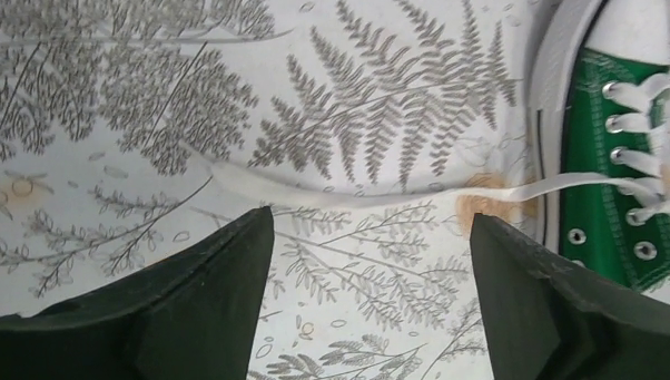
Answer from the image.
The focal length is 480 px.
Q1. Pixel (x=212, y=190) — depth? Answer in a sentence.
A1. The distance between the lens and pixel (x=212, y=190) is 223 mm.

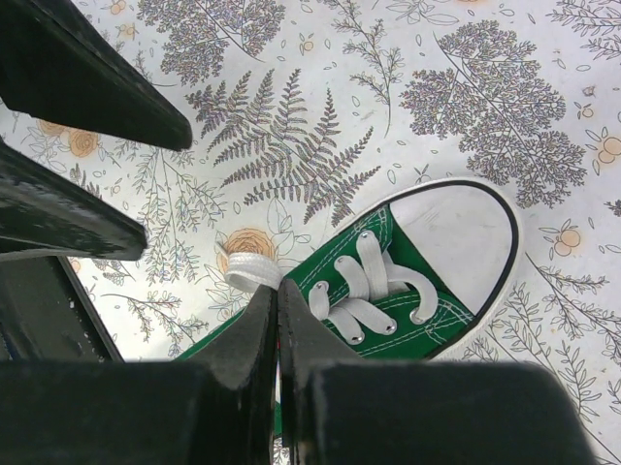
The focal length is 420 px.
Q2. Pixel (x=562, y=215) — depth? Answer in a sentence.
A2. The distance between the lens and pixel (x=562, y=215) is 251 mm.

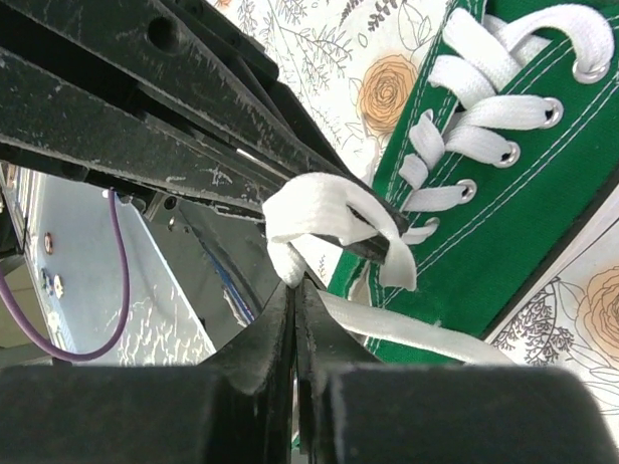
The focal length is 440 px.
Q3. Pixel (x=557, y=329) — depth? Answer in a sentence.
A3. The distance between the lens and pixel (x=557, y=329) is 180 mm.

